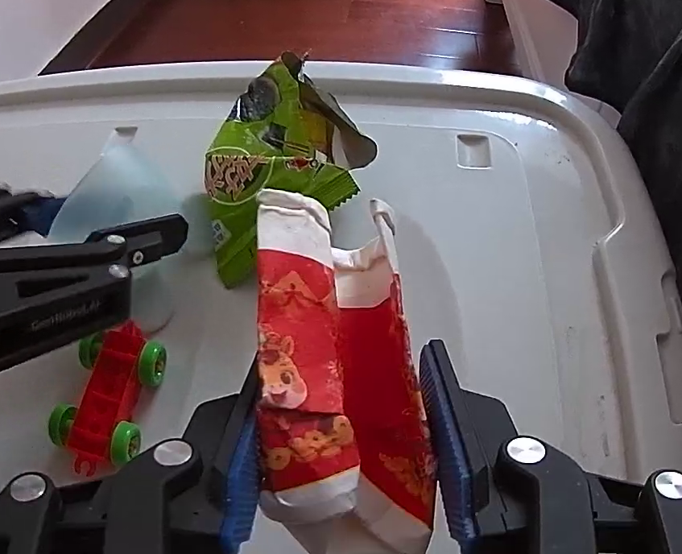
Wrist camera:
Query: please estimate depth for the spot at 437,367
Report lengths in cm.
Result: 10.4 cm.
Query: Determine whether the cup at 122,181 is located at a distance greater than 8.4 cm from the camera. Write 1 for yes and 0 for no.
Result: 1
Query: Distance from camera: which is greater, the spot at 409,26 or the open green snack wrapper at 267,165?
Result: The spot at 409,26.
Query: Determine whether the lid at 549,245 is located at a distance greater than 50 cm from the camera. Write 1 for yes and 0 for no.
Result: 0
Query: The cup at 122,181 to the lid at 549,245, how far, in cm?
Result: 20.8 cm.
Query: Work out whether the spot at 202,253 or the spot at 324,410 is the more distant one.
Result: The spot at 202,253.
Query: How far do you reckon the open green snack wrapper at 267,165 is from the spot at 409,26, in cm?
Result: 101.4 cm.
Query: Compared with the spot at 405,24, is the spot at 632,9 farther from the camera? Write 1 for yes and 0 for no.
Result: 0
